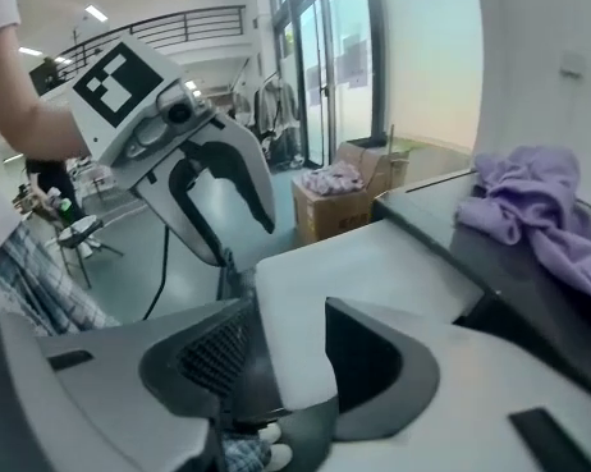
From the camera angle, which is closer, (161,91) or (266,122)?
(161,91)

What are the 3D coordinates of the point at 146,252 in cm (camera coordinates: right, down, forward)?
(-148.1, 20.7, 164.5)

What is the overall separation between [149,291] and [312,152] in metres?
2.832

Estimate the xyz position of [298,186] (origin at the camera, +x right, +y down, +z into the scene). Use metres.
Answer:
(0.024, -0.349, 1.313)

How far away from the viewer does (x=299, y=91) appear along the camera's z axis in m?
2.488

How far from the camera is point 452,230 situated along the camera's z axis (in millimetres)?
204

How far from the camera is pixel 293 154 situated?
311.0 cm

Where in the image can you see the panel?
[363, 270]

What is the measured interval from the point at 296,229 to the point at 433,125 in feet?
4.454

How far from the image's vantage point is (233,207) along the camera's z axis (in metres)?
2.188

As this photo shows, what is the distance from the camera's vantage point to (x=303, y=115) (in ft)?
8.826

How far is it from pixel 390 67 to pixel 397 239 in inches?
66.69

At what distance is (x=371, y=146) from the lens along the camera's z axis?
1241 mm

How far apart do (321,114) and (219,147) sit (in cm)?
260.6

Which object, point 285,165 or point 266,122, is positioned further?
point 285,165

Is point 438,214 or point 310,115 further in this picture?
point 310,115

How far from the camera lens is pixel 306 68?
2175 millimetres

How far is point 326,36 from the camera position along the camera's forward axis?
4.851 feet
